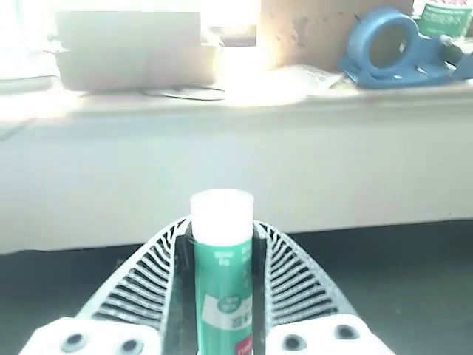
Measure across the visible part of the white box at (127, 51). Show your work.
Real span ≈ 16.8 cm
Endpoints: (59, 51), (213, 51)
Span in the image = 213 − 59 = 154 px
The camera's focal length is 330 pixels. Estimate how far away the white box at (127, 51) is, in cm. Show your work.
Distance = focal length × real span / span in the image = 330 × 16.8 / 154 = 36.0 cm
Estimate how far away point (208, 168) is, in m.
0.459
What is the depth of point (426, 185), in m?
0.500
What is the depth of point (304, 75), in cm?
44.4
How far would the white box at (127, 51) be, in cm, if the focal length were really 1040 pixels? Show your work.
Distance = focal length × real span / span in the image = 1040 × 16.8 / 154 = 113.5 cm
